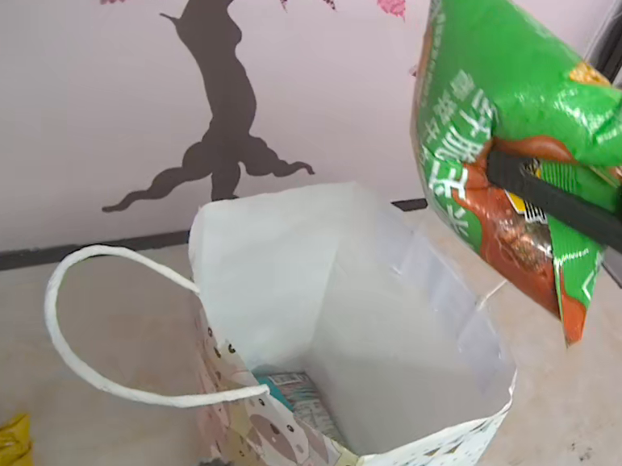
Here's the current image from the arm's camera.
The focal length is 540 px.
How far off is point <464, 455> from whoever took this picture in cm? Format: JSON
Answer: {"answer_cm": 35.1}
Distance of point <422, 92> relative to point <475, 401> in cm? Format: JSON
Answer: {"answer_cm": 26.2}
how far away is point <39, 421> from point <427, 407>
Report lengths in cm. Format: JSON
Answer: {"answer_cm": 34.6}
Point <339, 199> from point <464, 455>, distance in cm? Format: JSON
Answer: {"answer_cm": 20.2}
